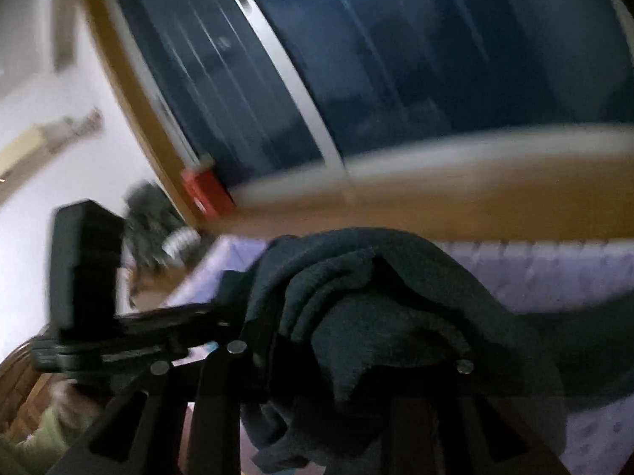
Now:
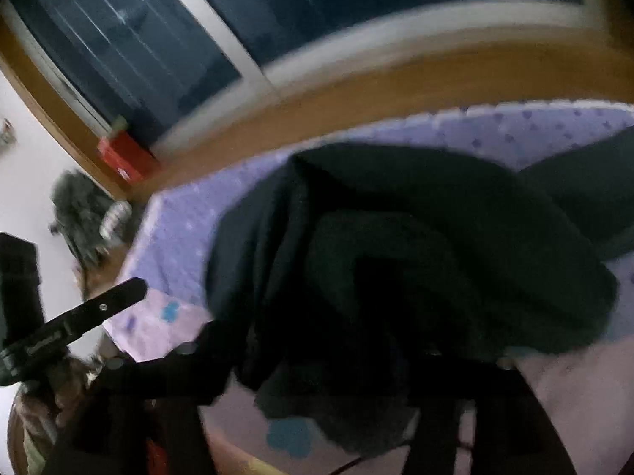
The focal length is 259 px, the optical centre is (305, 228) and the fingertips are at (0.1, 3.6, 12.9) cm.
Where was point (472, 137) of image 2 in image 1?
[501, 276]
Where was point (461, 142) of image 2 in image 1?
[489, 280]
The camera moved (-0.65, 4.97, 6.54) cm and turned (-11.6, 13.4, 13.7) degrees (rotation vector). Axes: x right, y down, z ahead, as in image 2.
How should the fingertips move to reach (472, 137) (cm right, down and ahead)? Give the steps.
In image 1: (501, 276)
Lens distortion: too large to triangulate
Estimated depth ≈ 23.2 cm
Right of the camera ≈ 18.7 cm
Down from the camera ≈ -10.3 cm
From the fingertips = (right, down, depth) - fingertips = (18.7, -10.3, 23.2) - (0.1, 3.6, 12.9) = (18.6, -13.9, 10.3) cm
Between the fingers? no
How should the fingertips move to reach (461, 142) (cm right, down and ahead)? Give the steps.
In image 1: (489, 280)
Lens distortion: too large to triangulate
Estimated depth ≈ 23.8 cm
Right of the camera ≈ 17.3 cm
Down from the camera ≈ -9.6 cm
From the fingertips = (right, down, depth) - fingertips = (17.3, -9.6, 23.8) - (0.1, 3.6, 12.9) = (17.2, -13.2, 10.9) cm
Between the fingers? no
